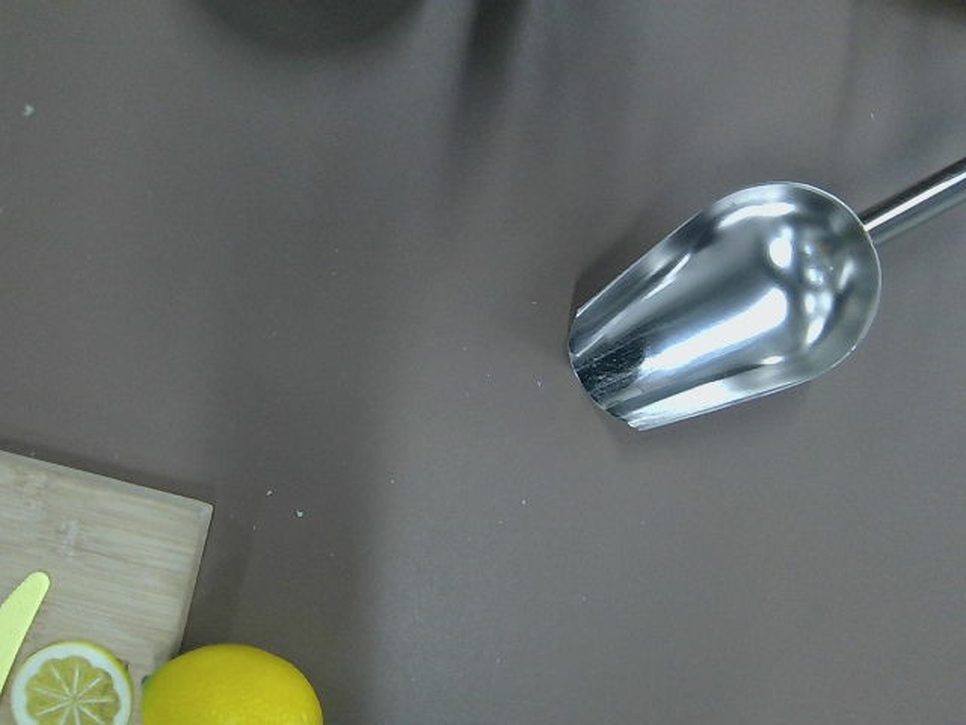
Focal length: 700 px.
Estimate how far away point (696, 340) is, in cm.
34.7
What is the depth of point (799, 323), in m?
0.34
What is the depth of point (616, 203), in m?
0.36
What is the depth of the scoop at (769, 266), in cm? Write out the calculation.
Actual span ≈ 9.9 cm
Edges: (743, 188), (807, 379)
Span in pixels = √((807 - 743)² + (379 - 188)²) = 201 px
Depth = focal length · actual span / span in pixels = 700 · 9.9 / 201 = 34.5 cm
